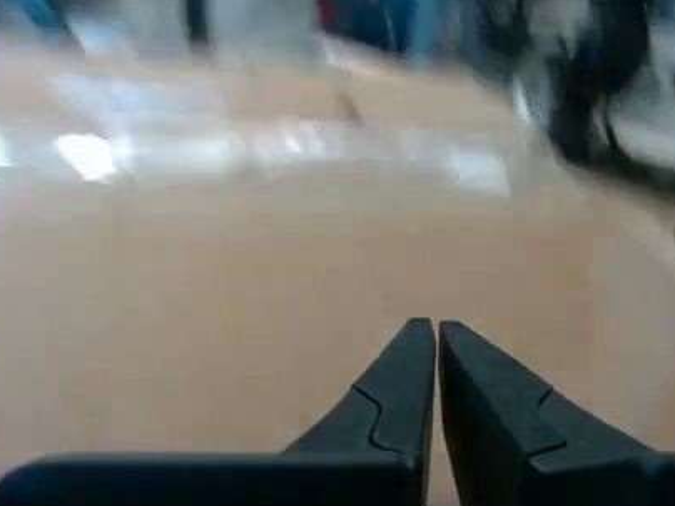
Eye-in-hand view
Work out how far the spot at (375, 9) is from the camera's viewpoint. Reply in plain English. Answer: Close to 228.5 centimeters.
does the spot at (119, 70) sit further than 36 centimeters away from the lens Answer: yes
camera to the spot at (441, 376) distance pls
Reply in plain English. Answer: It's roughly 9.1 centimeters from the lens.
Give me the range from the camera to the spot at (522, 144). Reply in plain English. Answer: I'd estimate 66.5 centimeters.
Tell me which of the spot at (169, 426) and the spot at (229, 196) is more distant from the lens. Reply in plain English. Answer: The spot at (229, 196).
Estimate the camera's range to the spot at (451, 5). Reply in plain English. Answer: About 216.7 centimeters.
